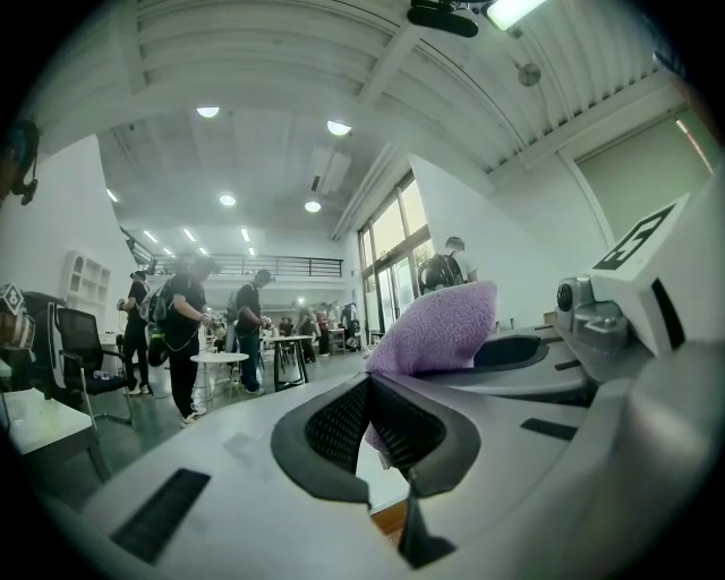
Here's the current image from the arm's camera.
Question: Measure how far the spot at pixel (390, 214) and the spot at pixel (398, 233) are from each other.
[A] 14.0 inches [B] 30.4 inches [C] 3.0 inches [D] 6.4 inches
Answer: B

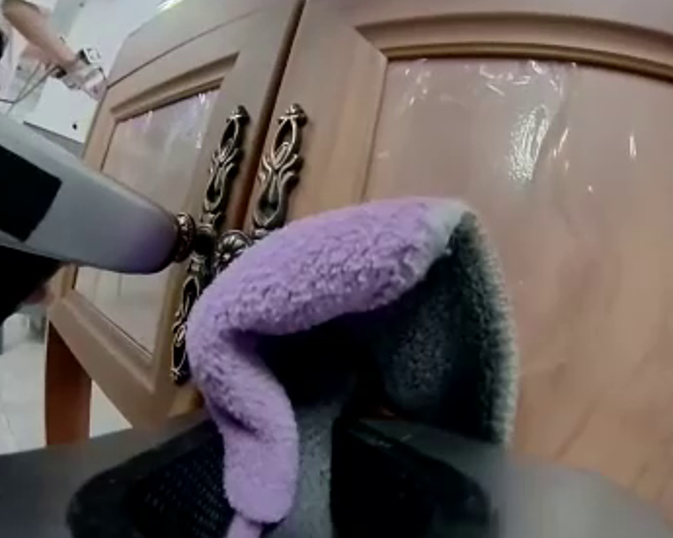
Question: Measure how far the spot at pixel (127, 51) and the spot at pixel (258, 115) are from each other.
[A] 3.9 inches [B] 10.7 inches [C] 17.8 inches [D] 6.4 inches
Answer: B

